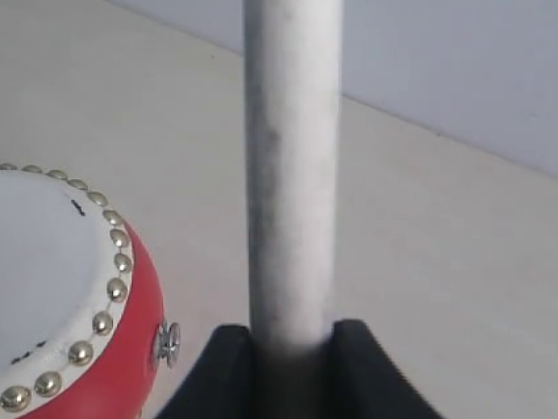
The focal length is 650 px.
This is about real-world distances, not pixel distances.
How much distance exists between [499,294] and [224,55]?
0.896 feet

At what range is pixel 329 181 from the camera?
3.68 inches

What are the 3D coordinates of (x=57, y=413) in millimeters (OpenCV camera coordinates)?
(-81, 74, 240)

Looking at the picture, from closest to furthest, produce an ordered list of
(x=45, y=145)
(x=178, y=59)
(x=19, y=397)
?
(x=19, y=397), (x=45, y=145), (x=178, y=59)

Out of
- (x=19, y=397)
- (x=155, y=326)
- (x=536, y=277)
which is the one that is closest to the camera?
(x=19, y=397)

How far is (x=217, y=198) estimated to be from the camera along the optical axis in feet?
1.392

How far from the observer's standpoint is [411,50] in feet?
1.418

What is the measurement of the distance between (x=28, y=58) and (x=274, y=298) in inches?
18.34

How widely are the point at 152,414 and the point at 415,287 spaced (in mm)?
165

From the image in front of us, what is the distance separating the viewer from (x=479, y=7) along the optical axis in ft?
1.260

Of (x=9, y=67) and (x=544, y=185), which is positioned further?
(x=9, y=67)

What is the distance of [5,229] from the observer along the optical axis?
0.260m

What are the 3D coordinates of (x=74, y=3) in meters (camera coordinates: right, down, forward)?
(-0.172, -0.173, 0.545)

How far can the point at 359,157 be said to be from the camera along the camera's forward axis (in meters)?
0.451

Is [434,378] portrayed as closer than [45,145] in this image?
Yes

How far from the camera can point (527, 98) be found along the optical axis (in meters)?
0.414

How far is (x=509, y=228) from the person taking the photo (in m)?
0.417

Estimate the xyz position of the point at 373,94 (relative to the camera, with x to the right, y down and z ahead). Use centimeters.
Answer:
(7.0, -8.5, 47.8)

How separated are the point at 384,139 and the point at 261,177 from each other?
1.249 ft

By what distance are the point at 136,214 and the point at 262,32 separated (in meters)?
0.343

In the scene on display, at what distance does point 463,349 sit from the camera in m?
0.365

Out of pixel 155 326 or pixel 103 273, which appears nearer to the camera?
pixel 103 273
